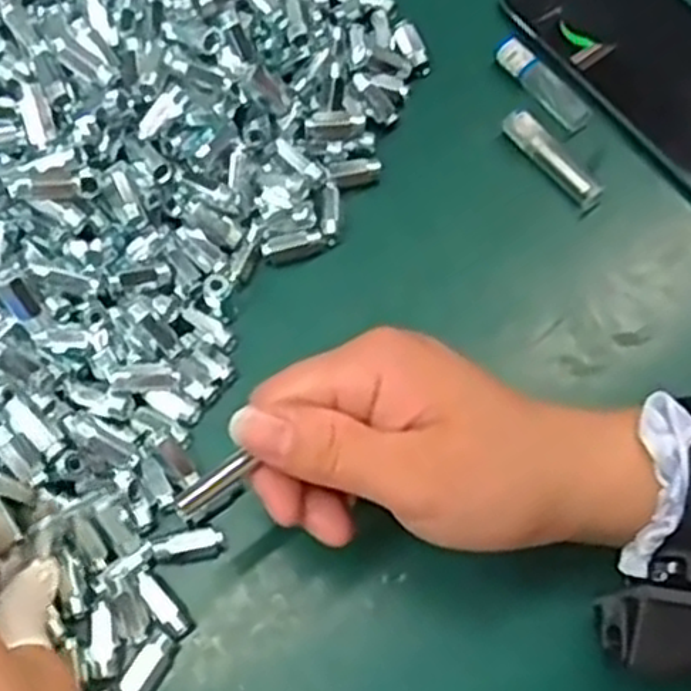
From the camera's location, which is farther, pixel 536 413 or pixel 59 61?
pixel 59 61

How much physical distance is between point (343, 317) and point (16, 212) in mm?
145

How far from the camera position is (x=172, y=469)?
1.217 feet

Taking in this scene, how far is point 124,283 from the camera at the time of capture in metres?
0.382

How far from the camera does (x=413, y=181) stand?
17.13 inches

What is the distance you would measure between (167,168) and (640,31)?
0.816ft

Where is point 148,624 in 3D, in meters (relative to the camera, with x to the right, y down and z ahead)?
(-0.075, 0.106, 0.347)

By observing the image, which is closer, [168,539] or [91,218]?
[168,539]

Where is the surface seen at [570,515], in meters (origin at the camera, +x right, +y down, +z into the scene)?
(0.074, 0.056, 0.308)

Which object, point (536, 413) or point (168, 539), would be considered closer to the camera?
point (536, 413)

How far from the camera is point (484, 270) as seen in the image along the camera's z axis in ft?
1.359

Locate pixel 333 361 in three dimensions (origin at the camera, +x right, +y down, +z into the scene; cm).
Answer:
(-0.4, 0.6, 31.5)

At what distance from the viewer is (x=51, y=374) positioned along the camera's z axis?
0.371 m

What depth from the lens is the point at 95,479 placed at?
1.182 feet

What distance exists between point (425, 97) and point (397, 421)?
0.206m

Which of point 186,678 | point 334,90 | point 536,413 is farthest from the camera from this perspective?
point 334,90

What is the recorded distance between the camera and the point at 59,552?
352 mm

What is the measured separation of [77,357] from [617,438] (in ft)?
0.696

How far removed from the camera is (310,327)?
0.403 metres

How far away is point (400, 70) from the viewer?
45.1 centimetres

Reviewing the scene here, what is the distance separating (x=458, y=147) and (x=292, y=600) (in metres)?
0.222

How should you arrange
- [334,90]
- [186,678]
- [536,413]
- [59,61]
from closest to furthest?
1. [536,413]
2. [186,678]
3. [59,61]
4. [334,90]

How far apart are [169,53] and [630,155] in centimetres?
21.9
